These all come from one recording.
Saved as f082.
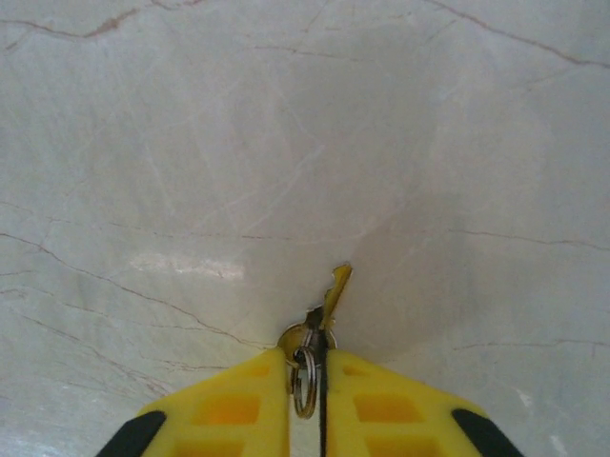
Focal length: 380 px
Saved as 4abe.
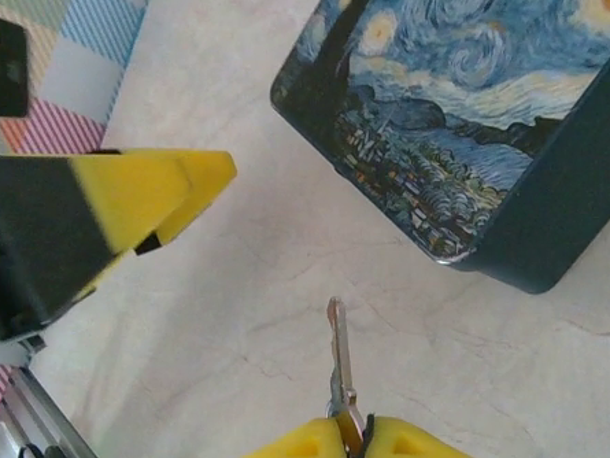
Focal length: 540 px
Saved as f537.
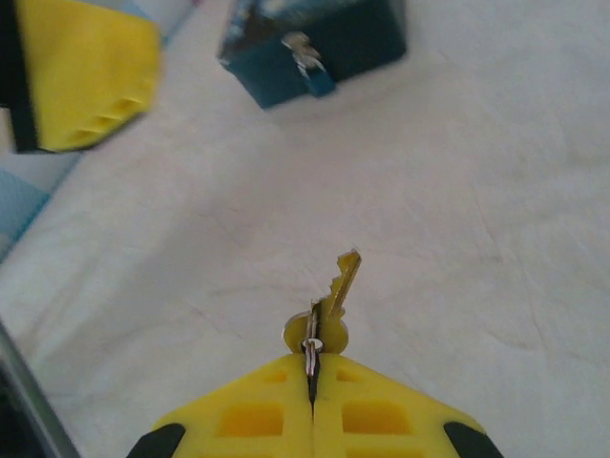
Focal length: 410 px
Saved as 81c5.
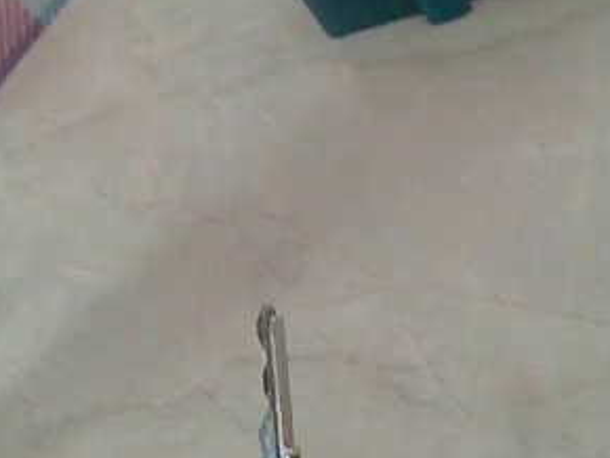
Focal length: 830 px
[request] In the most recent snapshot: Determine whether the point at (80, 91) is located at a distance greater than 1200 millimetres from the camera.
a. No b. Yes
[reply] a
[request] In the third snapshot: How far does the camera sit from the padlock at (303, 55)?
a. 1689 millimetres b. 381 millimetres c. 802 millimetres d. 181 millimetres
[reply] b
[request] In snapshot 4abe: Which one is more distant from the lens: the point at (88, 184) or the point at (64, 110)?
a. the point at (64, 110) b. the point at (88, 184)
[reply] a
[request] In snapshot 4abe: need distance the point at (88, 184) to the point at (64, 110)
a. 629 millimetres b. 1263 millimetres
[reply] a
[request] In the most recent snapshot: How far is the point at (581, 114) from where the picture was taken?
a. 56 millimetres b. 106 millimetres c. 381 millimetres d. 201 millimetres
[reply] c
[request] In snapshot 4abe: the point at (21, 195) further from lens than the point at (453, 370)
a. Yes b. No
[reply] b
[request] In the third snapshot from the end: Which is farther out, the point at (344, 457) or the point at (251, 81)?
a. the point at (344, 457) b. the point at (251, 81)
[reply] b
